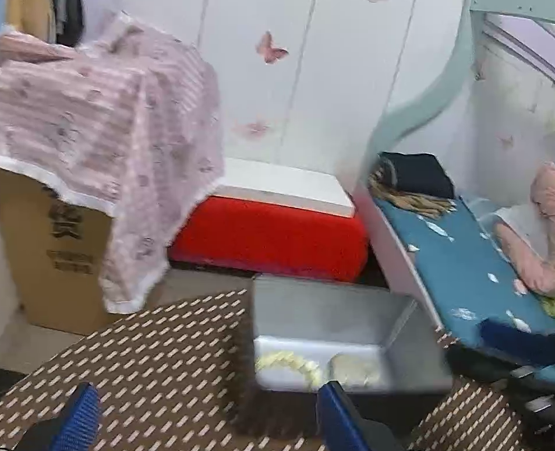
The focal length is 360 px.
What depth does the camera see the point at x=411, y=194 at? It's 140.2cm away.
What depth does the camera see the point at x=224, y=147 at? It's 155.4cm away.
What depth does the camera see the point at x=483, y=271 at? It's 117.2cm away.
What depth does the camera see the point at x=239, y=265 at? It's 143.7cm away.
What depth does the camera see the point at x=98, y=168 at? It's 70.1cm away.
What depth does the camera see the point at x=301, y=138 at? It's 157.0cm away.
